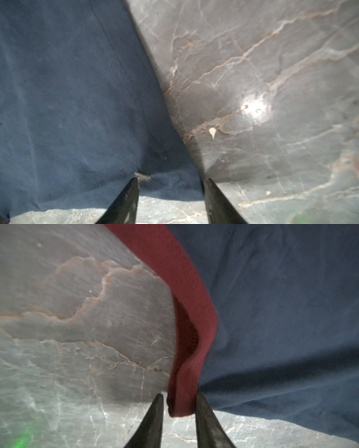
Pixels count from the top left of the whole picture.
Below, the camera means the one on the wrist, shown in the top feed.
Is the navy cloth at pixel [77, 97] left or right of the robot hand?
left

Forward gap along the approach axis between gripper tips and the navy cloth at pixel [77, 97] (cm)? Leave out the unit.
2.2

